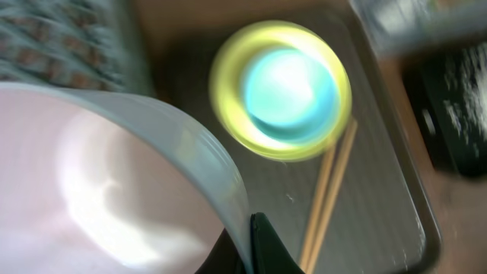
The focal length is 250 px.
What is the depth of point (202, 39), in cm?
35.5
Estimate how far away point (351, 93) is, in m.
0.364
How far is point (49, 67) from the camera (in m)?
0.322
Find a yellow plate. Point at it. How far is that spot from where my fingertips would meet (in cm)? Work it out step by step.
Where the fingertips would meet: pixel (242, 224), depth ≈ 9.5 cm
Yellow plate: pixel (268, 34), depth ≈ 34.6 cm
Forward = object depth - fingertip depth = 34.6 - 9.5 = 25.1 cm
Right of the fingertips ≈ 3.3 cm
Down from the fingertips ≈ -17.8 cm
Total distance = √(forward² + right² + down²) = √(25.1² + 3.3² + (-17.8)²) = 30.9 cm
